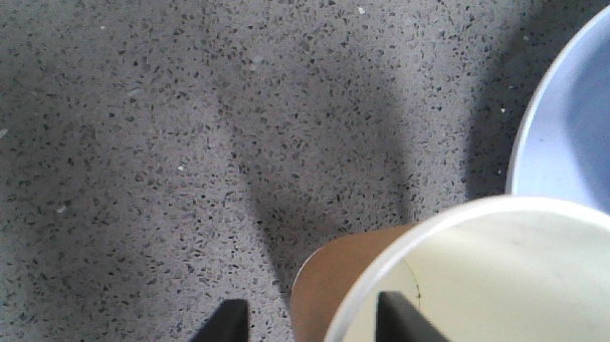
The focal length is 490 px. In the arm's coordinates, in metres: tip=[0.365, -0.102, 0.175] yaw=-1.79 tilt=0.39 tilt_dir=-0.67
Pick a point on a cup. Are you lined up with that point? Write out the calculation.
Cup: at (528, 282)
Spot straight below the gripper: (314, 325)
Error right in the image ≈ 0.065 m
Error up in the image ≈ 0.007 m
Image right, in the arm's axes = (cos(yaw), sin(yaw)) = (cos(-1.79), sin(-1.79)) = (-0.217, -0.976)
Image up, in the arm's axes = (-sin(yaw), cos(yaw)) = (0.976, -0.217)
Move = error right × image right + error up × image up = 0.065 × (-0.217, -0.976) + 0.007 × (0.976, -0.217) = (-0.007, -0.065) m
Goal = tip + move = (0.365, -0.102) + (-0.007, -0.065) = (0.358, -0.167) m
Length of the move = √((-0.007)² + (-0.065)²) = 0.065 m
Lined up (within 0.02 m)? 0.065 ≥ 0.02, so no
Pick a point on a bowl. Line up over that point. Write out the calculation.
Bowl: at (584, 116)
Spot straight below the gripper: (314, 325)
Error right in the image ≈ 0.152 m
Error up in the image ≈ 0.070 m
Image right, in the arm's axes = (cos(yaw), sin(yaw)) = (cos(-1.79), sin(-1.79)) = (-0.217, -0.976)
Image up, in the arm's axes = (-sin(yaw), cos(yaw)) = (0.976, -0.217)
Move = error right × image right + error up × image up = 0.152 × (-0.217, -0.976) + 0.070 × (0.976, -0.217) = (0.035, -0.164) m
Goal = tip + move = (0.365, -0.102) + (0.035, -0.164) = (0.400, -0.266) m
Length of the move = √(0.035² + (-0.164)²) = 0.168 m
Lined up before the move (within 0.02 m)? 0.168 ≥ 0.02, so no
